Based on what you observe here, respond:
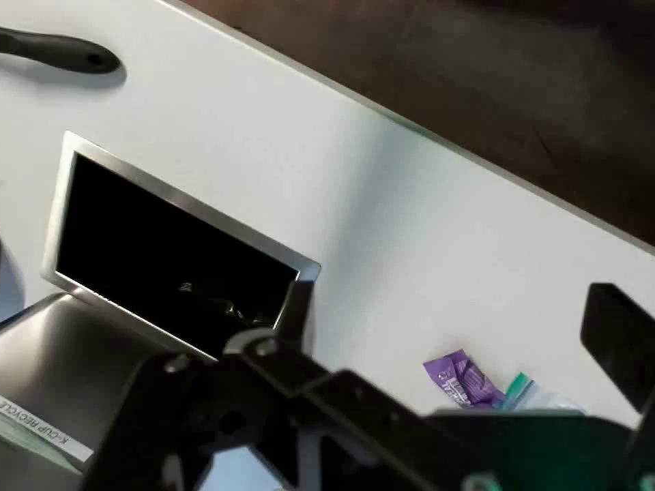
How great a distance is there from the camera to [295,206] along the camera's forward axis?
1.531ft

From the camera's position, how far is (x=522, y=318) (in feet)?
1.446

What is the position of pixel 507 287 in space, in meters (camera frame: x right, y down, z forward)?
(0.159, 0.037, 0.434)

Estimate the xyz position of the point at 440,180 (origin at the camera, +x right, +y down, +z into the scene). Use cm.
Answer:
(9.5, -5.5, 41.8)

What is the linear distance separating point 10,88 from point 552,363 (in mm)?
585

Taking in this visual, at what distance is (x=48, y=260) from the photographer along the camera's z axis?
573 mm

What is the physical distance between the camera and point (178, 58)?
447 mm

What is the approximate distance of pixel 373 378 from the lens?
0.512 metres

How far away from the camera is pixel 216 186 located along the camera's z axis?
0.483 meters

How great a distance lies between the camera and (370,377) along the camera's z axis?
1.684 feet

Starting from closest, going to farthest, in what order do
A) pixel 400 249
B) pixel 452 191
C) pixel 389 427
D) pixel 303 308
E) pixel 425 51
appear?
1. pixel 389 427
2. pixel 303 308
3. pixel 452 191
4. pixel 400 249
5. pixel 425 51

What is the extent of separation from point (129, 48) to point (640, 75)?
3.203 feet

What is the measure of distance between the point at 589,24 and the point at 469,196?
2.630 ft

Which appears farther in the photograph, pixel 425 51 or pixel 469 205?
pixel 425 51

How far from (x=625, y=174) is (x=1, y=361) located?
1135 mm

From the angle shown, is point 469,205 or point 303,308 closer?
point 303,308

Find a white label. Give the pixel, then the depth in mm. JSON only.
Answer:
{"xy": [33, 421], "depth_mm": 436}

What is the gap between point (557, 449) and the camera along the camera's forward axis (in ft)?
0.276
